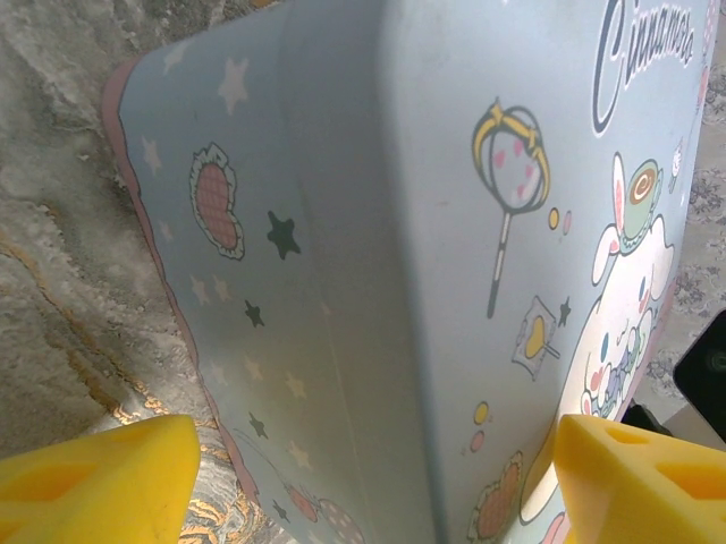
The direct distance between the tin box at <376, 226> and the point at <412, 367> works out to 1.9 centimetres.
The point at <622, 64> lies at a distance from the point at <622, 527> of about 7.7 centimetres.
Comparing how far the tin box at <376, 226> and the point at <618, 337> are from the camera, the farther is the point at <618, 337>.
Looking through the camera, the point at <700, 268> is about 54.4 centimetres away.
